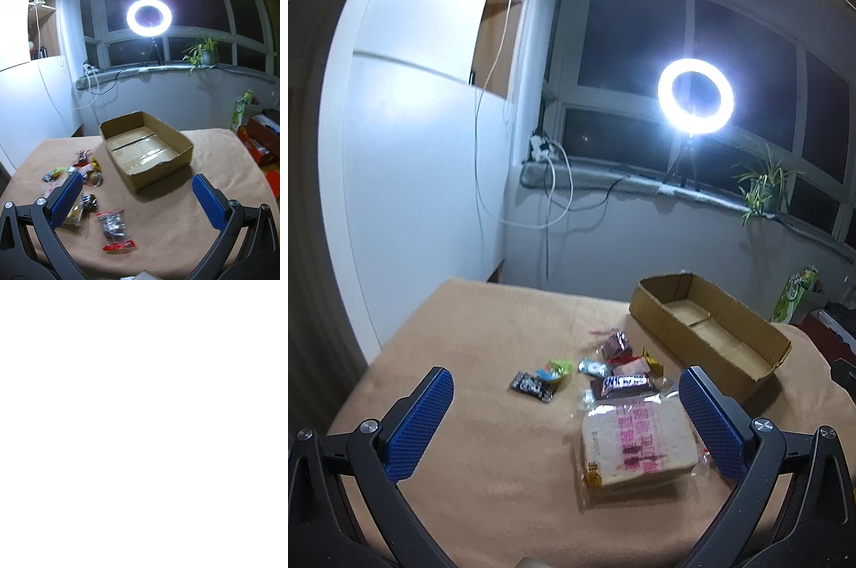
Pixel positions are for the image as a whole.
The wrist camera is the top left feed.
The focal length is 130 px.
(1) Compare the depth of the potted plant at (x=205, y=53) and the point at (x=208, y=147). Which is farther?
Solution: The potted plant at (x=205, y=53)
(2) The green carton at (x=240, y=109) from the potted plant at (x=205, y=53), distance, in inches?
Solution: 16.7 inches
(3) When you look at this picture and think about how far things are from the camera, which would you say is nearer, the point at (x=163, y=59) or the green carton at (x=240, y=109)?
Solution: The green carton at (x=240, y=109)
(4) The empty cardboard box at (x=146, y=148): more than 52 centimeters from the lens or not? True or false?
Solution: False
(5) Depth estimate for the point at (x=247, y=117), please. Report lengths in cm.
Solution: 65.2 centimeters
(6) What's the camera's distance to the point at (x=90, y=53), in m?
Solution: 1.082 meters
